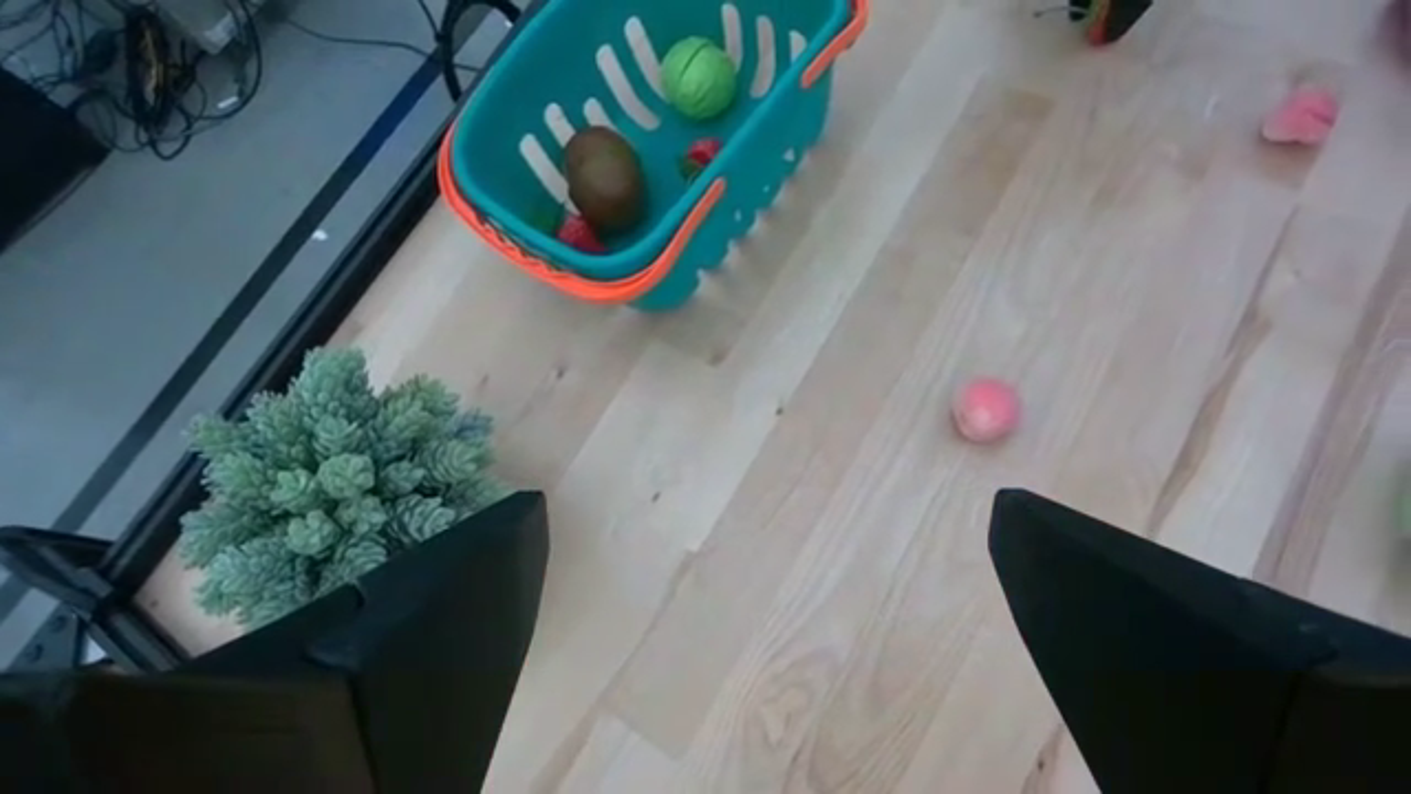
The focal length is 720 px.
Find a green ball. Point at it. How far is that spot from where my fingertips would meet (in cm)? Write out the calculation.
Where the fingertips would meet: at (776, 528), depth ≈ 11.0 cm
Green ball: at (697, 67), depth ≈ 44.9 cm
Forward = object depth − fingertip depth = 44.9 − 11.0 = 33.9 cm
Right of the fingertips ≈ -1.8 cm
Down from the fingertips ≈ -23.1 cm
Distance = √(forward² + right² + down²) = √(33.9² + (-1.8)² + (-23.1)²) = 41.1 cm
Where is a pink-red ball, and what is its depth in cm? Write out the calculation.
Location: (986, 398)
Edges: (953, 410), (1019, 410)
Apparent size = 1019 − 953 = 66 px
Real size ≈ 3.2 cm
Distance from the camera = focal length × real size / apparent size = 720 × 3.2 / 66 = 34.9 cm
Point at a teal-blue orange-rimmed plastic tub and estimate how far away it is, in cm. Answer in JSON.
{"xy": [569, 80], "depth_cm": 43.8}
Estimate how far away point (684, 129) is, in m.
0.482
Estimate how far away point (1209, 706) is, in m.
0.067
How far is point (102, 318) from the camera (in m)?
1.706
